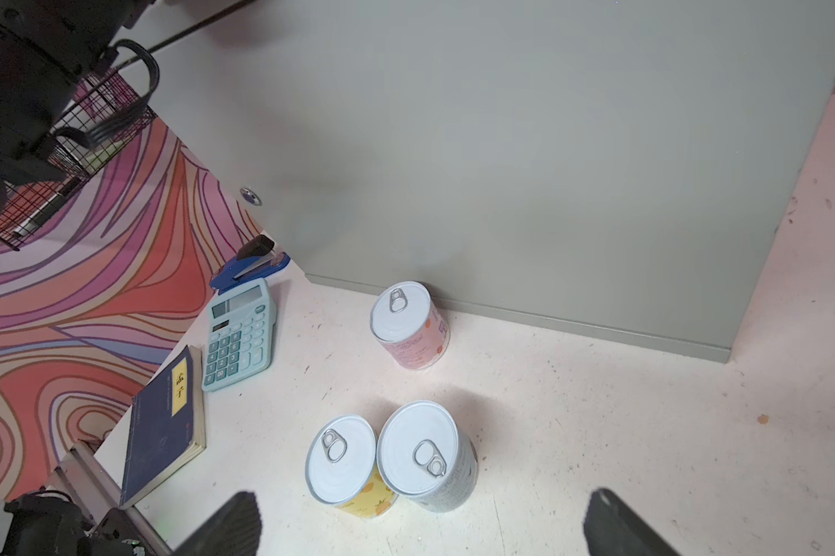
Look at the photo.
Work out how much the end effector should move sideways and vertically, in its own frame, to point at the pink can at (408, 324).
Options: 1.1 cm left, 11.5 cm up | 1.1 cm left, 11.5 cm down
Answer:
1.1 cm left, 11.5 cm down
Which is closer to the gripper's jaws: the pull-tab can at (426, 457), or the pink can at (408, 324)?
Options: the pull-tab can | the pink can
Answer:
the pull-tab can
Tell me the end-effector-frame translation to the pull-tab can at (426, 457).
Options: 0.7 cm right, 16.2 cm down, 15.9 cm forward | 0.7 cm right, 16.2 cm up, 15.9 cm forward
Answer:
0.7 cm right, 16.2 cm down, 15.9 cm forward
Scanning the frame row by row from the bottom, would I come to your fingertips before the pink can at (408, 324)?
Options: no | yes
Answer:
yes
